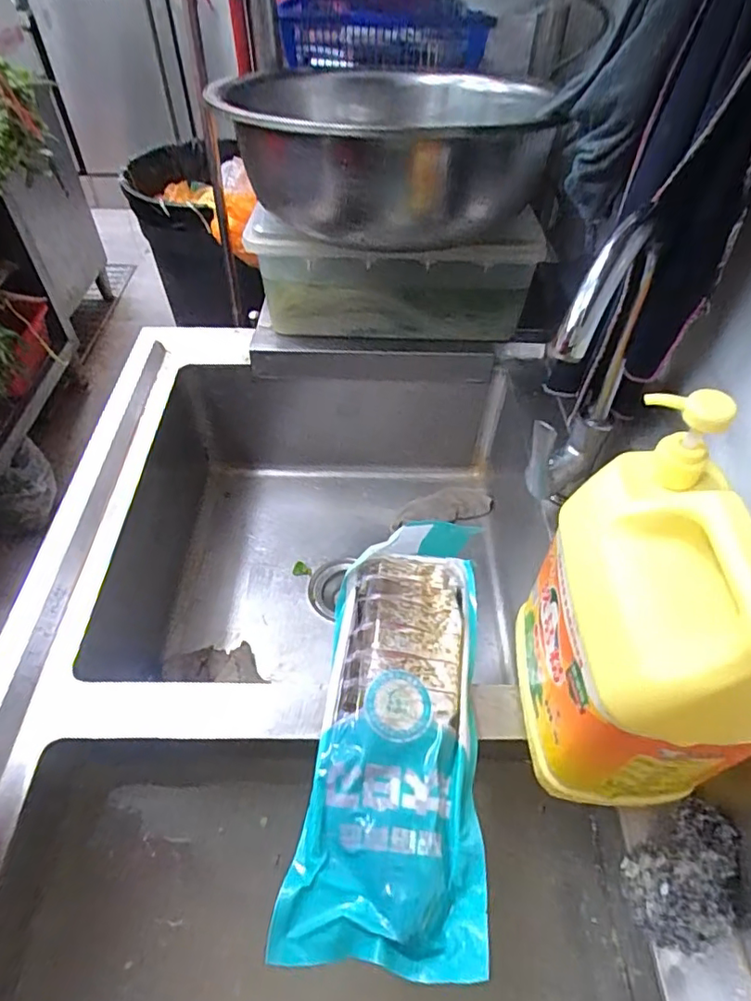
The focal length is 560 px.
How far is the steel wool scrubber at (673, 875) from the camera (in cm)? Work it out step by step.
Edges: (687, 798), (686, 954)
True size: about 12.2 cm
Size in pixels = sqrt((687 - 686)^2 + (954 - 798)^2) = 156 px
Depth = focal length * true size / size in pixels = 560 * 12.2 / 156 = 43.8 cm
